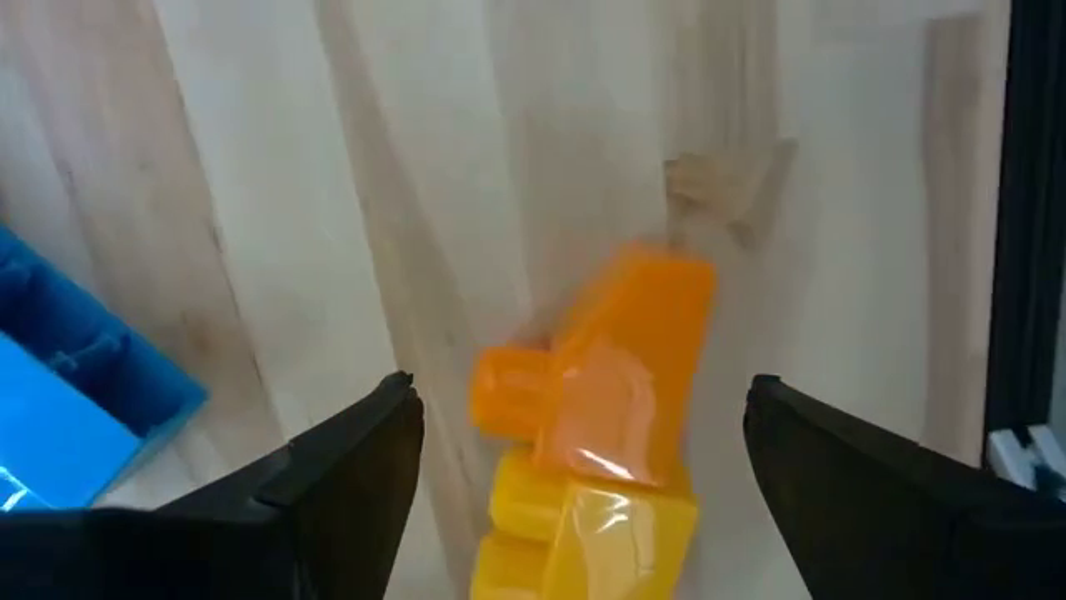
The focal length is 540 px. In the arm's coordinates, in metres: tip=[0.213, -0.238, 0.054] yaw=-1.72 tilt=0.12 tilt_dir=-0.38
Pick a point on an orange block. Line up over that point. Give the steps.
Orange block: pixel (587, 397)
Spot straight below the gripper: (573, 350)
Error right in the picture: about 0.003 m
Error up in the picture: about -0.013 m
Picture right, in the arm's axes = (cos(yaw), sin(yaw)) = (cos(-1.72), sin(-1.72)) = (-0.149, -0.989)
Picture up, in the arm's axes = (-sin(yaw), cos(yaw)) = (0.989, -0.149)
Move = error right * picture right + error up * picture up = 0.003 * (-0.149, -0.989) + (-0.013) * (0.989, -0.149) = (-0.013, -0.001) m
Goal = tip + move = (0.213, -0.238) + (-0.013, -0.001) = (0.200, -0.239) m
Length of the move = sqrt((-0.013)^2 + (-0.001)^2) = 0.013 m
Lined up before moving (within 0.02 m)? 0.013 < 0.02, so yes
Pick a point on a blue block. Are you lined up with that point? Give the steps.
Blue block: pixel (124, 402)
Spot straight below the gripper: (573, 350)
Error right in the picture: about -0.136 m
Error up in the picture: about -0.023 m
Picture right, in the arm's axes = (cos(yaw), sin(yaw)) = (cos(-1.72), sin(-1.72)) = (-0.149, -0.989)
Picture up, in the arm's axes = (-sin(yaw), cos(yaw)) = (0.989, -0.149)
Move = error right * picture right + error up * picture up = -0.136 * (-0.149, -0.989) + (-0.023) * (0.989, -0.149) = (-0.002, 0.138) m
Goal = tip + move = (0.213, -0.238) + (-0.002, 0.138) = (0.211, -0.100) m
Length of the move = sqrt((-0.002)^2 + 0.138^2) = 0.138 m
Lined up (within 0.02 m)? 0.138 >= 0.02, so no
